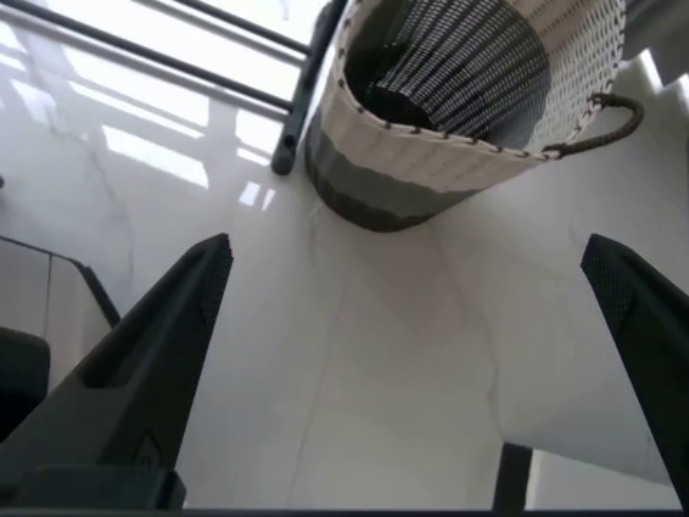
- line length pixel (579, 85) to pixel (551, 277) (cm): 54
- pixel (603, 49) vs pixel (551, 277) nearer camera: pixel (603, 49)
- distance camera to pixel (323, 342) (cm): 93
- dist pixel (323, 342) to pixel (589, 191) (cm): 86
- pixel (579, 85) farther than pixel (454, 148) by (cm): 18
